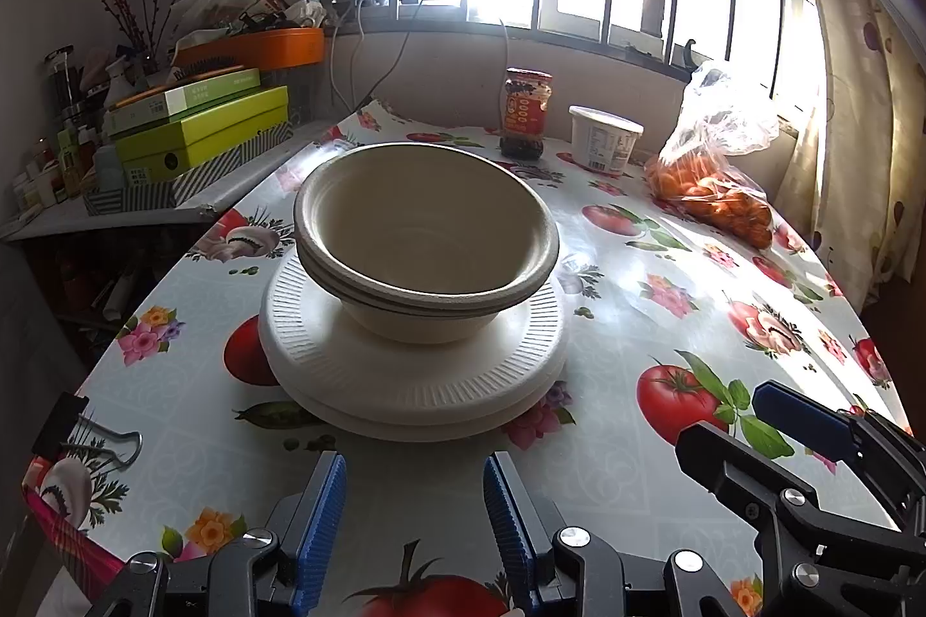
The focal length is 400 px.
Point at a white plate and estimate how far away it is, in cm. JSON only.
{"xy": [373, 378], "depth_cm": 18.7}
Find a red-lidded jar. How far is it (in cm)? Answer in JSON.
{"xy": [526, 89], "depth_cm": 42.6}
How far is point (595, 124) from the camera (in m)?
0.443
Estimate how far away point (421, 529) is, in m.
0.151
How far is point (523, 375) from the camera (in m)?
0.182
